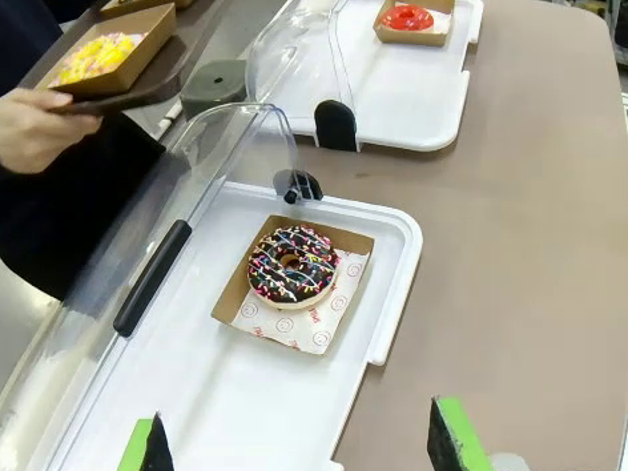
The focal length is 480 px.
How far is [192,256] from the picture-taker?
0.563 meters

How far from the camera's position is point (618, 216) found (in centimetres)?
51.4

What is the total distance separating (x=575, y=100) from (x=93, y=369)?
0.718 meters

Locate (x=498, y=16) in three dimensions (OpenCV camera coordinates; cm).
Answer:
(35.2, -41.9, 80.9)

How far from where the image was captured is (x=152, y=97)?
388 millimetres

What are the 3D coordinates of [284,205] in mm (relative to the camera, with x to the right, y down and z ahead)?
(-35, -36, 572)

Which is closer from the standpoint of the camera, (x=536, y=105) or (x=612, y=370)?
(x=612, y=370)

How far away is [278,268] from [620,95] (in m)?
0.607

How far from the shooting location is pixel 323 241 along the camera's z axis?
505 mm

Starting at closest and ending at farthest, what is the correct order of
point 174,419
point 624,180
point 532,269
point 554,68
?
point 174,419
point 532,269
point 624,180
point 554,68

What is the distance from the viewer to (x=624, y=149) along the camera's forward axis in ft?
1.882

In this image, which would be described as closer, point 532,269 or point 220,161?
point 220,161

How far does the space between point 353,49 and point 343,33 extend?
6.1 cm

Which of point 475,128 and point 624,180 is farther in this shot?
point 475,128

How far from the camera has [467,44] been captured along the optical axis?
72.7 centimetres

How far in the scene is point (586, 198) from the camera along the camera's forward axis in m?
0.536

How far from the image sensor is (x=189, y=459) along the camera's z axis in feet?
1.374

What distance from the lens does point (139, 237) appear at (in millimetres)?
371

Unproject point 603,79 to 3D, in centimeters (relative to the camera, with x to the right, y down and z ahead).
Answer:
(47.7, -26.4, 66.9)

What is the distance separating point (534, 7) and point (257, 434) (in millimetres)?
906

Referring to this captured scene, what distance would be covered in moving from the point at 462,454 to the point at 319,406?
34.7cm

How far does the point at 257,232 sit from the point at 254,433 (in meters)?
0.237

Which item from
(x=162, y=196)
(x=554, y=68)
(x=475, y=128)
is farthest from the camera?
(x=554, y=68)
